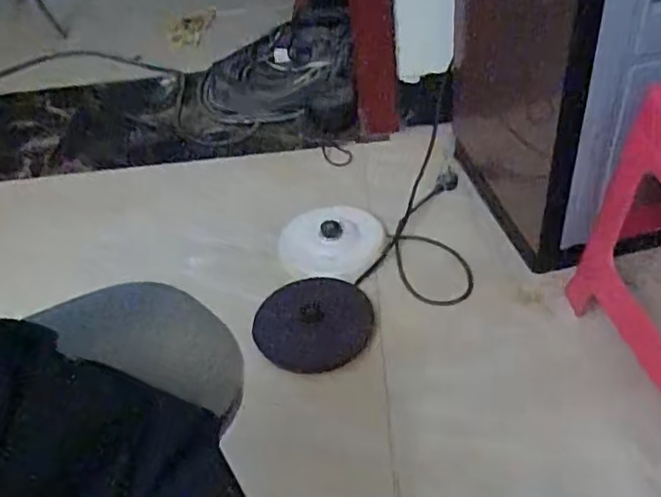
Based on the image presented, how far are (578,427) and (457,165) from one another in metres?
0.523

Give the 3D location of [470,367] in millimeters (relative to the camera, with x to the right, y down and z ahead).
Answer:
(175, 148, 803)

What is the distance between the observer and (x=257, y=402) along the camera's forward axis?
2.499 feet

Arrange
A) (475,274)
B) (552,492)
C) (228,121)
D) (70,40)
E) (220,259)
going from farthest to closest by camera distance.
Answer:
1. (70,40)
2. (228,121)
3. (220,259)
4. (475,274)
5. (552,492)

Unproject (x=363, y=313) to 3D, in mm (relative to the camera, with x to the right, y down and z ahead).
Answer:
(45, 89, 883)

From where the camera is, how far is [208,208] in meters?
1.149

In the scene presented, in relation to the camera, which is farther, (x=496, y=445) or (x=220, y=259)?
(x=220, y=259)

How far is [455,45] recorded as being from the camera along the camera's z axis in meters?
1.064

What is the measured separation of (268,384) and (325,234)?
27.8cm

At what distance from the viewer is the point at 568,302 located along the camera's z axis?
0.856m

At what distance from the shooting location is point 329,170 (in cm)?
117.2

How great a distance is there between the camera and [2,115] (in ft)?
4.751

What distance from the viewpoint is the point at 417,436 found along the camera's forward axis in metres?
0.729

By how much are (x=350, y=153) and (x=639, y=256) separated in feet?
1.760

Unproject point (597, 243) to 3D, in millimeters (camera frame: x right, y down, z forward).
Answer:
(357, -7, 858)

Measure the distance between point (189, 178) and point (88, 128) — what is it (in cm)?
34.8

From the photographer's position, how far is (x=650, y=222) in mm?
859

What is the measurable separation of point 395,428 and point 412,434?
2.0 centimetres

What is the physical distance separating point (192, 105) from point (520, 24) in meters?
0.743

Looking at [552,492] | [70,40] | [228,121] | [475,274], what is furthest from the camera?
[70,40]

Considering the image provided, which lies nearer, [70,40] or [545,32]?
[545,32]

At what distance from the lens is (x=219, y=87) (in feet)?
4.609

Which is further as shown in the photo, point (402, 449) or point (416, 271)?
point (416, 271)
